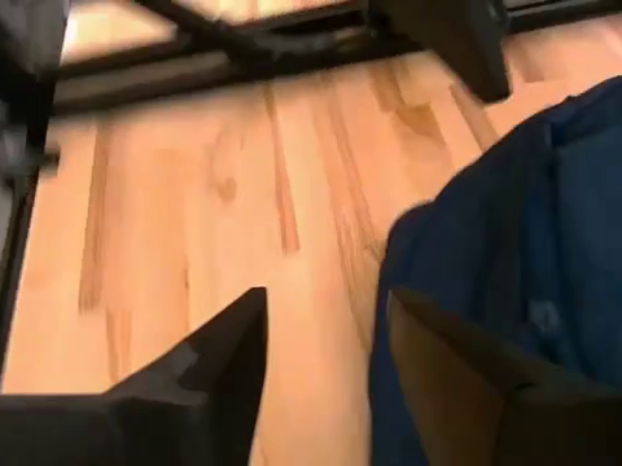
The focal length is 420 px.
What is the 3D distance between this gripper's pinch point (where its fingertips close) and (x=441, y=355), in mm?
36

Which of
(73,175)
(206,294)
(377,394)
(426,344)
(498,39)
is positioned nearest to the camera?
(426,344)

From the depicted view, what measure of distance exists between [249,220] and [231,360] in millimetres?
274

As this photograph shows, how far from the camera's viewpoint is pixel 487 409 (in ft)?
0.211

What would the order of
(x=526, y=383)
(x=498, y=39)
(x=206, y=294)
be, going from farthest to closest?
(x=206, y=294), (x=498, y=39), (x=526, y=383)

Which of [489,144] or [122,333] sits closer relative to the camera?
[122,333]

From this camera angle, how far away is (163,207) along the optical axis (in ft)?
1.141

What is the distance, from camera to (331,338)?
11.34 inches

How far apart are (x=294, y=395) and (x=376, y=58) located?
317 mm

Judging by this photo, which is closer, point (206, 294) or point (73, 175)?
point (206, 294)

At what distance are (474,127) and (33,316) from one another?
387mm

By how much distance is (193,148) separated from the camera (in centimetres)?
37.6

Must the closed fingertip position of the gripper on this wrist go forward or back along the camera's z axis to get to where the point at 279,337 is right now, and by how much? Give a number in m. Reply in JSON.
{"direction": "forward", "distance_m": 0.181}

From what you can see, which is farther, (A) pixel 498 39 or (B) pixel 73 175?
(B) pixel 73 175

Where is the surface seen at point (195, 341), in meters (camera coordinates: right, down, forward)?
(-0.020, 0.019, 0.072)

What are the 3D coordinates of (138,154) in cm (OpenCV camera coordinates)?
(-15.8, -7.1, 37.7)

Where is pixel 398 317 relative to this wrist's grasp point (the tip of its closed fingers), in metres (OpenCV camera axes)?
(0.015, 0.001, -0.008)

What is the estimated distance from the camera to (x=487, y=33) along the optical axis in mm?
121

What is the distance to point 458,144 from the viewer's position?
1.175ft

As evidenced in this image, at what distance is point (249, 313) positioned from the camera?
0.084 meters

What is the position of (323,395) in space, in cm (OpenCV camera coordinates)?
(0.8, 10.5, 27.1)

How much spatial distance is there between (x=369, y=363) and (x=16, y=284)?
11.02 inches

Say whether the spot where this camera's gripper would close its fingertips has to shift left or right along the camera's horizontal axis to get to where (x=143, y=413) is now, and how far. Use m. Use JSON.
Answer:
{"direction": "left", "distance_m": 0.021}

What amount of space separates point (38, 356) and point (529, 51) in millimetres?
493

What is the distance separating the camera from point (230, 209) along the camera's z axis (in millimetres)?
343

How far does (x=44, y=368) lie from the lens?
0.290 metres
